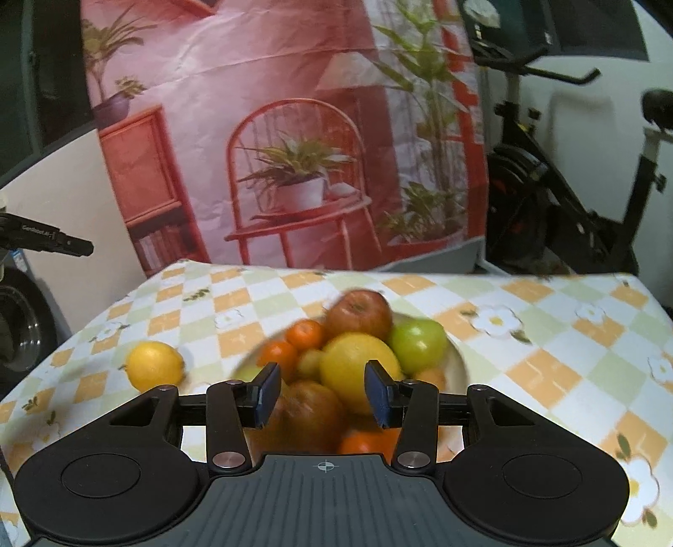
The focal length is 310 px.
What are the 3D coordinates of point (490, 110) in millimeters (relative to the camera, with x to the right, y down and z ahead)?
(653, -716, 943)

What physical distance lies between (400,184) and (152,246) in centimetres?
78.5

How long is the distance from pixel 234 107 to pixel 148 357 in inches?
28.37

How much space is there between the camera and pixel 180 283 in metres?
0.539

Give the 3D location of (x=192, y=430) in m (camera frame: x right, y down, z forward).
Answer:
(-0.111, 0.116, 0.234)

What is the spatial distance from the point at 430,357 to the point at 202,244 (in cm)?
78.1

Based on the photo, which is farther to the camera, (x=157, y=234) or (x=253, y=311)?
(x=157, y=234)

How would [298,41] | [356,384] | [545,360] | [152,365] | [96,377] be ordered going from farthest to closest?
1. [298,41]
2. [96,377]
3. [152,365]
4. [545,360]
5. [356,384]

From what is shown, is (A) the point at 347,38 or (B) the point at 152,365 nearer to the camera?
(B) the point at 152,365

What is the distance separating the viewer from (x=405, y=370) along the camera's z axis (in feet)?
0.762

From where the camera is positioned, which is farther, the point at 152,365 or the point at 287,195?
the point at 287,195

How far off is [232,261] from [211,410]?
34.30 inches

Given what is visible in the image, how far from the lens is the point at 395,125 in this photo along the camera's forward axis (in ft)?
2.820

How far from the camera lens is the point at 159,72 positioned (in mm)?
599

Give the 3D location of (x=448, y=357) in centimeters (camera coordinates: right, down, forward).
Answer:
(9.9, 4.9, 23.1)

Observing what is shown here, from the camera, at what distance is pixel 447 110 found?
874 mm

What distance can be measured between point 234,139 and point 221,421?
0.844 m

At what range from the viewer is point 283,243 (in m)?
0.928

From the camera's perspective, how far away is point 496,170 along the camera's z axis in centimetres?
102.8

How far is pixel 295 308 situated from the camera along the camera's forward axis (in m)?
0.389

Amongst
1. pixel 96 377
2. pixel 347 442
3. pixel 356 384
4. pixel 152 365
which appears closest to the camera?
pixel 347 442

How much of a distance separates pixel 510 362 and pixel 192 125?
859 millimetres

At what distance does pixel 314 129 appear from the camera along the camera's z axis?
0.803 meters
